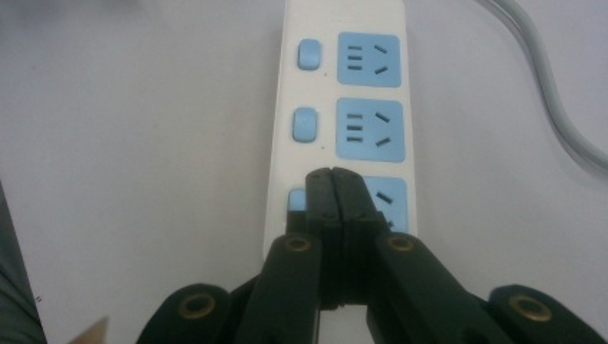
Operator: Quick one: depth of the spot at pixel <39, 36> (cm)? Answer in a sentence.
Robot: From the viewpoint of this photo, the spot at pixel <39, 36> is 20.0 centimeters away.
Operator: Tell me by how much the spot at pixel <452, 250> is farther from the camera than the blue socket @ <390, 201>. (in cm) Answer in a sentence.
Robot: Seen from the camera, the spot at pixel <452, 250> lies further off than the blue socket @ <390, 201> by about 2.3 centimeters.
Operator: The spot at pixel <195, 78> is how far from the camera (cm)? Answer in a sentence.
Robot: The z-distance from the camera to the spot at pixel <195, 78> is 19.5 centimeters.
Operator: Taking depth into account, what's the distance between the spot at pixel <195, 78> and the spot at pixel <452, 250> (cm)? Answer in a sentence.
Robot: A straight line from the spot at pixel <195, 78> to the spot at pixel <452, 250> would be 18.2 centimeters long.
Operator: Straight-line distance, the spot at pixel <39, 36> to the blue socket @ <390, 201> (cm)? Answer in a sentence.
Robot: In the real scene, the spot at pixel <39, 36> and the blue socket @ <390, 201> are separated by 24.0 centimeters, point to point.
